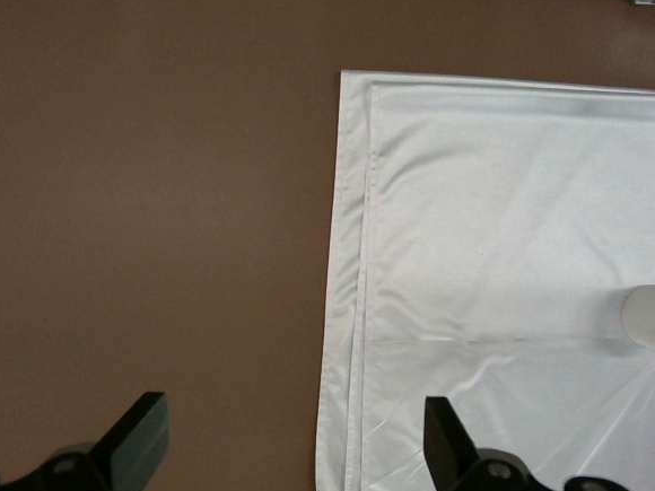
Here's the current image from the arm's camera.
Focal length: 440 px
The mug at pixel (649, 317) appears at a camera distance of 56.8cm.
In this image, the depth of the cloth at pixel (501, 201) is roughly 61.2cm.
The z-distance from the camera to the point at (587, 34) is 61.3cm.
